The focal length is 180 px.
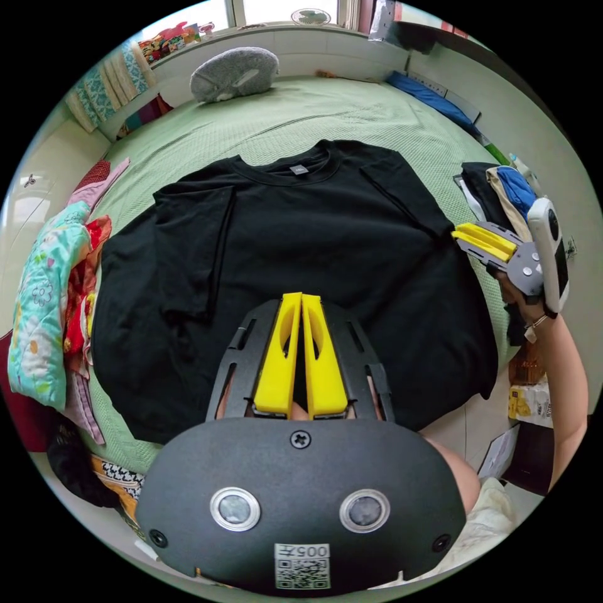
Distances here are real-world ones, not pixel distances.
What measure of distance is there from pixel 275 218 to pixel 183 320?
0.681ft

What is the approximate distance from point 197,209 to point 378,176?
1.184 feet

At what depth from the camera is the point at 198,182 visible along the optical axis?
0.242m

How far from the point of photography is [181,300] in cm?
21.0

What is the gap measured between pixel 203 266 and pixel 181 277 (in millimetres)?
40

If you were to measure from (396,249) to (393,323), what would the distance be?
0.125 m

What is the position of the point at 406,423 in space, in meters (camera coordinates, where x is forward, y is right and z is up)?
(0.222, 0.170, -0.196)

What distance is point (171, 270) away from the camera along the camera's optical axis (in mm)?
217

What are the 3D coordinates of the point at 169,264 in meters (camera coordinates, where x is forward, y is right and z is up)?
(0.218, -0.203, 0.062)

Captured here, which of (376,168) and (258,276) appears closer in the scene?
(258,276)

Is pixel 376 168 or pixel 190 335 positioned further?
pixel 376 168

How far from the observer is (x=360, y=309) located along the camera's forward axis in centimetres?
24.6

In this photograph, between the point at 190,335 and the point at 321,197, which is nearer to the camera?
the point at 190,335

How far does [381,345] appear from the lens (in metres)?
0.235

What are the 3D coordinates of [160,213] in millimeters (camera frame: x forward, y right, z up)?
(227, -257, 165)

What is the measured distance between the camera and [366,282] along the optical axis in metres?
0.256

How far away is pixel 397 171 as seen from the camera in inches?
11.78

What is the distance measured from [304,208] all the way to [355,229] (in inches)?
3.65

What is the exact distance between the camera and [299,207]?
0.276 meters

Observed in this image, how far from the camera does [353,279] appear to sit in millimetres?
255

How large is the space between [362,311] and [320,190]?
232mm
